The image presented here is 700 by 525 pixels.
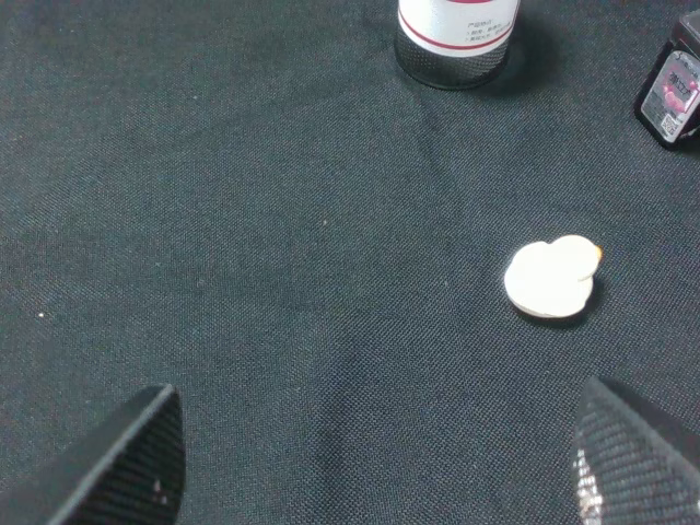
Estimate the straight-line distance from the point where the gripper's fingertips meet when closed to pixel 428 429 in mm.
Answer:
229

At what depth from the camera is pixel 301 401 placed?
351 mm

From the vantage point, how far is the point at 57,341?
368mm

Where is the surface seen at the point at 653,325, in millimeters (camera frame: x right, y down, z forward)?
(166, 33, 375)

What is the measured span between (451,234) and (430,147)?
6.9 cm

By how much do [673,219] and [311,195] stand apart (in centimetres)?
22.4

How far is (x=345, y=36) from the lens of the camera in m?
0.487

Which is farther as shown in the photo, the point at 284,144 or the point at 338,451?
the point at 284,144

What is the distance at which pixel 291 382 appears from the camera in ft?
1.170

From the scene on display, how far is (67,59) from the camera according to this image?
0.474 m

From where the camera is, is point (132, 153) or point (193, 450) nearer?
point (193, 450)

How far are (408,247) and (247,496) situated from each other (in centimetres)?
16.6

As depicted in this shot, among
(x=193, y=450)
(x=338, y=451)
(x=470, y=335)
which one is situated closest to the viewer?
(x=193, y=450)

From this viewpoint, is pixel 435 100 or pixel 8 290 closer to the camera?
pixel 8 290

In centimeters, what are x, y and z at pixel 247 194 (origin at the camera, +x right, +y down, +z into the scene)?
(-6.8, -4.6, 41.8)

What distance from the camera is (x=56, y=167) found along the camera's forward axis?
42.7cm

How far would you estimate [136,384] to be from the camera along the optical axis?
356 mm

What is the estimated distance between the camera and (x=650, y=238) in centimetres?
40.3

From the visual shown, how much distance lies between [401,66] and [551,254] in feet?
0.628

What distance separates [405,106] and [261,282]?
0.535 ft

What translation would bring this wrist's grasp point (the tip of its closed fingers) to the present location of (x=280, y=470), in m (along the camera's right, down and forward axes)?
(-0.041, 0.072, 0.210)

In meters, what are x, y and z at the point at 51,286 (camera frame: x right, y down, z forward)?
(-0.175, 0.011, 0.385)

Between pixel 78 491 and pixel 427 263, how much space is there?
1.047 feet

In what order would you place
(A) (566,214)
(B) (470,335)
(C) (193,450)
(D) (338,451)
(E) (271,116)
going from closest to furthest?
(C) (193,450) < (D) (338,451) < (B) (470,335) < (A) (566,214) < (E) (271,116)

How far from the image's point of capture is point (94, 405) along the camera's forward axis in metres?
0.350

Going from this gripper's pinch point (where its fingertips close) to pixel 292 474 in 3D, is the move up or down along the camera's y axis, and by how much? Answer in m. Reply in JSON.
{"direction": "down", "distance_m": 0.073}

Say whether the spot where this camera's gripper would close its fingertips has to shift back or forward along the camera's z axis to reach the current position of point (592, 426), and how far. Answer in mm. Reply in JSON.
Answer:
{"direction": "back", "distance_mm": 23}
